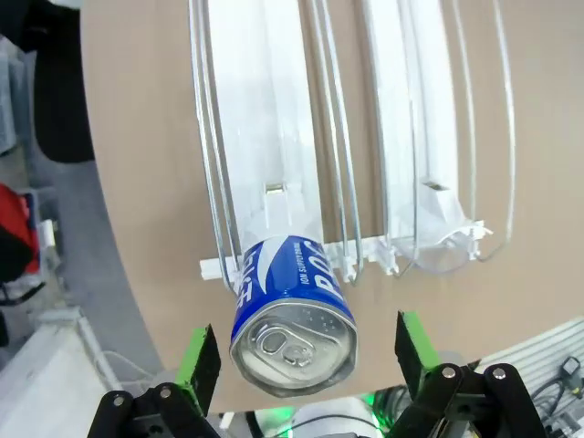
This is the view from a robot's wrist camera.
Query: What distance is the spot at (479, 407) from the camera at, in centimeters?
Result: 8.3
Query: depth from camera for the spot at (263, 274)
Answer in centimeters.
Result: 14.1
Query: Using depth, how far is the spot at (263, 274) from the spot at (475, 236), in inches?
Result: 8.5
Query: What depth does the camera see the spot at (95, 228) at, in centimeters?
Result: 113.6
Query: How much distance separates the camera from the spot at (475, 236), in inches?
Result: 10.6
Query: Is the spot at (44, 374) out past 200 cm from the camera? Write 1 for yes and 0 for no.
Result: 0
